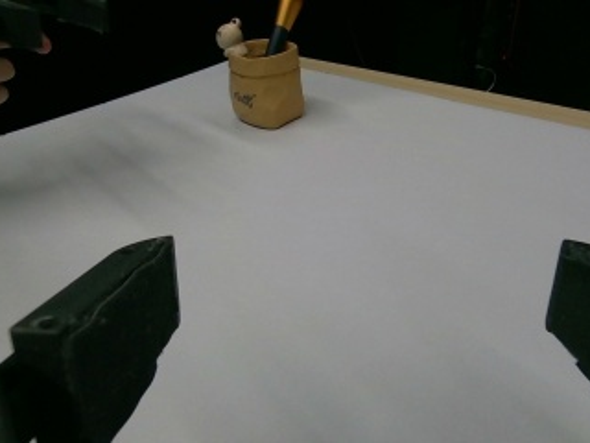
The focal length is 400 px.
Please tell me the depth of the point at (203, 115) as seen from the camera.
50.0 centimetres.
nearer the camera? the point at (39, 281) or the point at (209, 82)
The point at (39, 281).
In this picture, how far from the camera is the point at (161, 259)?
8.2 centimetres.
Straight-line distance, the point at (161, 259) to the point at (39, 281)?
25.5 centimetres.
